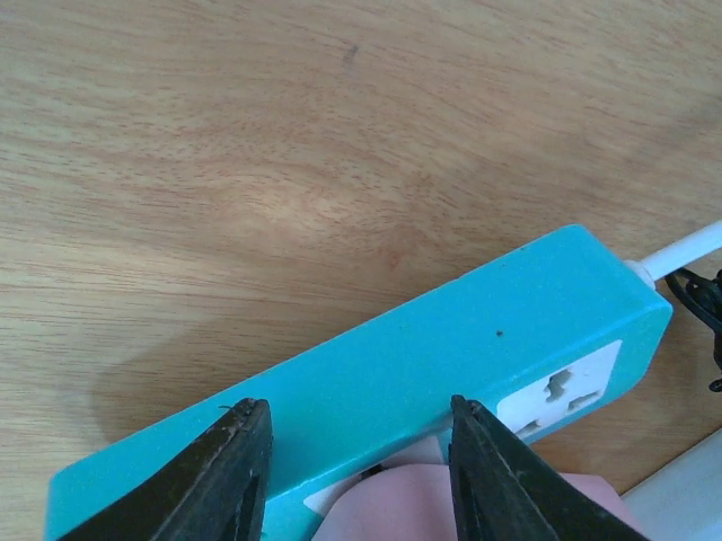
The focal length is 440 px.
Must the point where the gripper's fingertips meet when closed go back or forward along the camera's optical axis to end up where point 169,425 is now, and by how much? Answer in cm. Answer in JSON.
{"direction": "forward", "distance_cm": 1.8}

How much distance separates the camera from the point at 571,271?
10.2 cm

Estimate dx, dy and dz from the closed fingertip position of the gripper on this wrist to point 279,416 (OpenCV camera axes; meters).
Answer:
(-0.019, 0.001, 0.007)

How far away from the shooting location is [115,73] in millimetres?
104

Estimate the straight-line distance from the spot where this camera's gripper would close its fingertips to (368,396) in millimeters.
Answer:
6

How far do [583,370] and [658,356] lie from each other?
0.093m

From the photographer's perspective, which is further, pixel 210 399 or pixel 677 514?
pixel 677 514

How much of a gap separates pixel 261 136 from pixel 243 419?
2.80 inches

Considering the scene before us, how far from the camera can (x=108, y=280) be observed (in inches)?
4.63

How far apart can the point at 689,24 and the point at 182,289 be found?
16.7 cm

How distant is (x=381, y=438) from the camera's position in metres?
0.093

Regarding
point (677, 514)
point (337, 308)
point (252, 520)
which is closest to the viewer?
point (252, 520)

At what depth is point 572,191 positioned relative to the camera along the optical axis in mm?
139

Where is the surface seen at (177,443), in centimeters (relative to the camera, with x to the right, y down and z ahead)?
(-4.5, 4.4, 11.0)

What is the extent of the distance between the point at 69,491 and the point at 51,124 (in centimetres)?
9.1

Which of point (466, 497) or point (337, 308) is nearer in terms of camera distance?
point (466, 497)

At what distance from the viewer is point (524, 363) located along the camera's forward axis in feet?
0.308

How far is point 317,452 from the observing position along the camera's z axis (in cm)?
9.5

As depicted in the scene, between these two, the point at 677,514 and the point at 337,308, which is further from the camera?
the point at 677,514

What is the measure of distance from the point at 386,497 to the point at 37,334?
0.330 feet

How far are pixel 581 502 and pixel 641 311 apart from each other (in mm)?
54

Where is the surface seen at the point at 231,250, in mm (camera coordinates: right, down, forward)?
(-35, -5, 122)

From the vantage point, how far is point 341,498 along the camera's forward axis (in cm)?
9.8

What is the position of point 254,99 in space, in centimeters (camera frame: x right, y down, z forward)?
(-2.6, -4.3, 11.2)

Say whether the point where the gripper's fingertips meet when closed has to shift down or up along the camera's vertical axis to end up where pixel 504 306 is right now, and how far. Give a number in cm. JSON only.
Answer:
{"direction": "up", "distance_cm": 2.5}

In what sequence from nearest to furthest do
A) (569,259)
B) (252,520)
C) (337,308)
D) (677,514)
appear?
(252,520) → (569,259) → (337,308) → (677,514)

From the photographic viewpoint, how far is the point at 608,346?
0.318 feet
